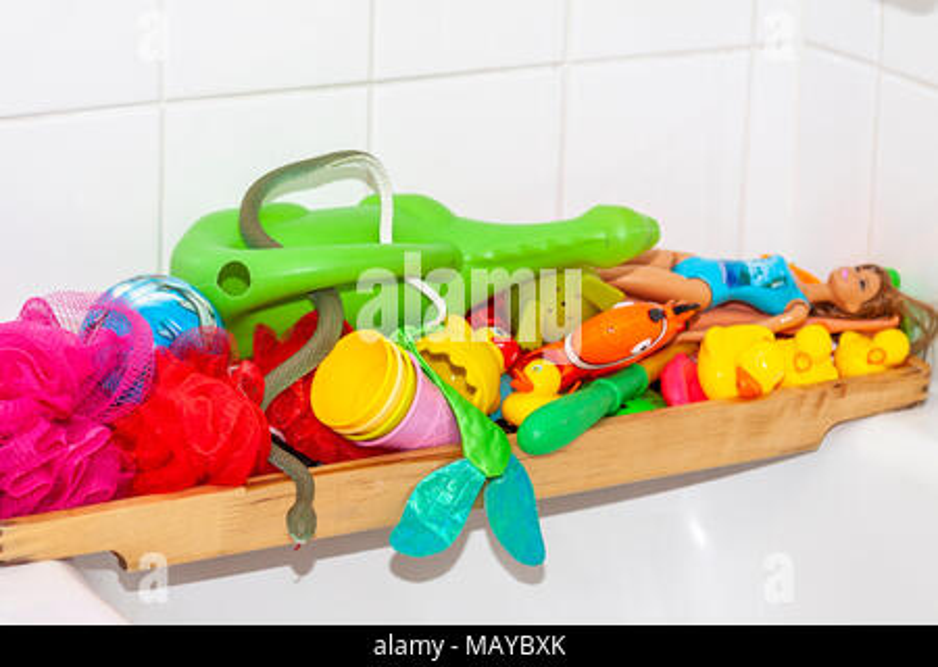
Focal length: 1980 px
what depth is the yellow plastic cup at (355, 380) at
[m] Round it. Format: JSON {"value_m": 1.4}
In this picture, how far from the camera is the green plastic toy at (363, 253) in m? Round it. Format: JSON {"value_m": 1.4}
quick q: the blue plastic ball at (165, 305) under 2 m from the cam? Format: JSON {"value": true}
